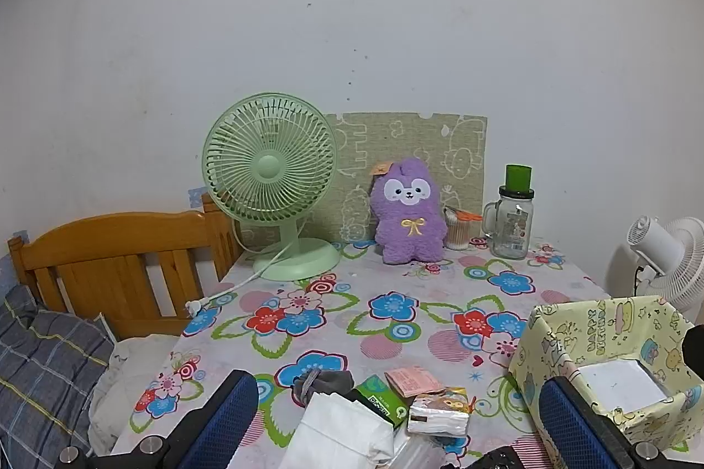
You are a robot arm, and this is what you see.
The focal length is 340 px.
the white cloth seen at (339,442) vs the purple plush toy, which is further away purple plush toy
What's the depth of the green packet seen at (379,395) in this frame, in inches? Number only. 12.2
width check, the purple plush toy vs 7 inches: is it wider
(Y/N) N
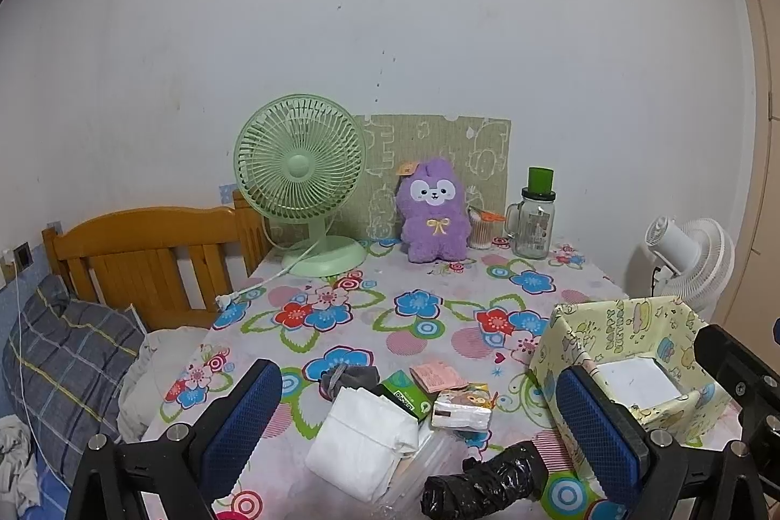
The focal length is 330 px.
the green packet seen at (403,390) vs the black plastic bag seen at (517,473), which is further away green packet
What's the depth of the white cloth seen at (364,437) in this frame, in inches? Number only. 9.5
